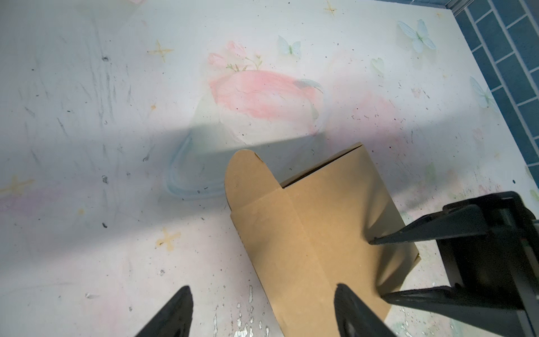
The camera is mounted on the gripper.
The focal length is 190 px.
| left or right from the jaws to the paper box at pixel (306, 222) | right |
| sensor-to-paper box distance (cm) | 16.0 |
